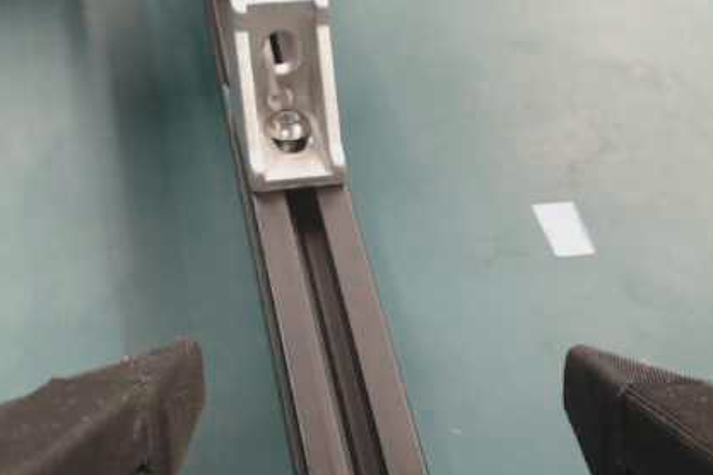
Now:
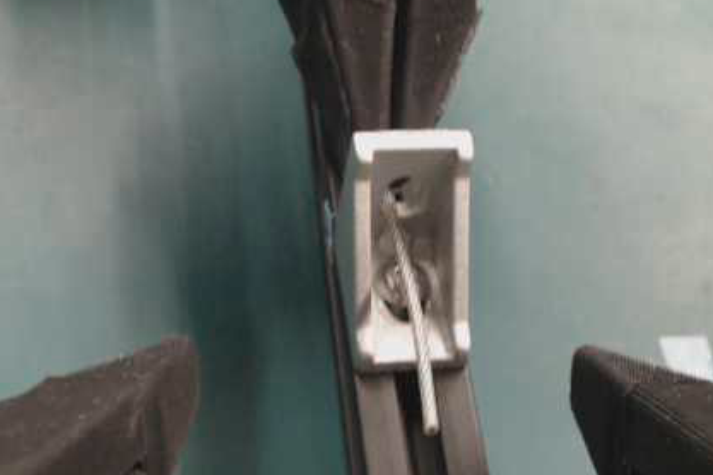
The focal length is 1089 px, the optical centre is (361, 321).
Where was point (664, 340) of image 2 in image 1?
[537, 207]
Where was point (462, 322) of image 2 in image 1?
[336, 143]
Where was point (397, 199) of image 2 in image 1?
[276, 57]
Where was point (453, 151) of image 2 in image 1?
[312, 2]
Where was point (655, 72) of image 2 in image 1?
[519, 15]
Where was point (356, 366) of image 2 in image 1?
[252, 186]
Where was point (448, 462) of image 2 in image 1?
[333, 248]
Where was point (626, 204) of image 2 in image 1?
[499, 111]
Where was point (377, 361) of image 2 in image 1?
[268, 179]
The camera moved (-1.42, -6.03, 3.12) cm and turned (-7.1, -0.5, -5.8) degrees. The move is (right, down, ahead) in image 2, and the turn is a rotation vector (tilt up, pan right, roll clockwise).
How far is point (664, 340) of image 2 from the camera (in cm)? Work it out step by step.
Same point in image 1: (537, 207)
Lens distortion: small
Corrected for the turn = (537, 207) rotated by (7.1, 0.5, 5.8) degrees = (568, 87)
Parallax in y = 87 - 340 = -253 px
Pixels from centre = 87 - 321 = -234 px
Depth = (focal length * move down - pixels from centre * move ahead) / parallax = (1089 * (-6.03) - (-234) * 3.12) / (-253) = (-6566.67 - (-730.08)) / (-253) = -5836.59 / (-253) = 23.1 cm
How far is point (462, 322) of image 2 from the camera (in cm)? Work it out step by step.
Same point in image 1: (336, 143)
Lens distortion: small
Corrected for the turn = (336, 143) rotated by (7.1, 0.5, 5.8) degrees = (371, 0)
Parallax in y = 0 - 322 = -322 px
Pixels from centre = 0 - 321 = -321 px
Depth = (focal length * move down - pixels from centre * move ahead) / parallax = (1089 * (-6.03) - (-321) * 3.12) / (-322) = (-6566.67 - (-1001.52)) / (-322) = -5565.15 / (-322) = 17.3 cm
